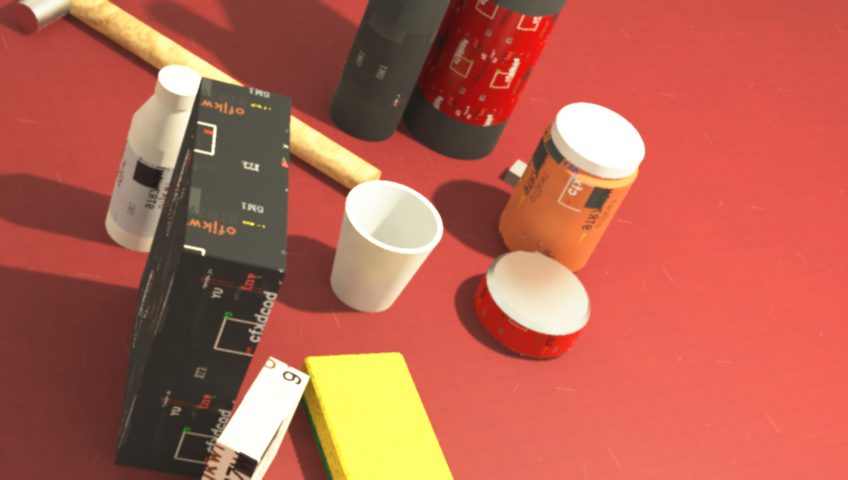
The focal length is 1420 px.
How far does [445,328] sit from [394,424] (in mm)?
138

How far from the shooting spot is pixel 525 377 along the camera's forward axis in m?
1.056

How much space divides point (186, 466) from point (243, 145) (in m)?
0.206

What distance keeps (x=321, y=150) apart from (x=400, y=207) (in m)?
0.110

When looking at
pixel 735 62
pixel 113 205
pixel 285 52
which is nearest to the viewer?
pixel 113 205

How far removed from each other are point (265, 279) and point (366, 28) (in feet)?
1.344

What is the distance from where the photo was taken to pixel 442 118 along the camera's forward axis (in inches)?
46.92

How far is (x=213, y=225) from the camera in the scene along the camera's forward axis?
2.548 feet

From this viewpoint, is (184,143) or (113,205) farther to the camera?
(113,205)

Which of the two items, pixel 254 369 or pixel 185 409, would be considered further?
pixel 254 369

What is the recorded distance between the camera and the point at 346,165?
3.690ft

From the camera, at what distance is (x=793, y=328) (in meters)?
1.206

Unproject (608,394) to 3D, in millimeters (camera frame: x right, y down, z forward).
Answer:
(139, 116, 1072)

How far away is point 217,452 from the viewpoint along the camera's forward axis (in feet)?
2.696

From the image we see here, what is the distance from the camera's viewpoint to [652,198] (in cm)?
127.2

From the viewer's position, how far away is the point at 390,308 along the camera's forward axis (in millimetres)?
1060

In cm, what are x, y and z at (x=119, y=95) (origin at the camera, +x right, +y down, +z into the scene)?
(-24.1, -11.4, 112.8)
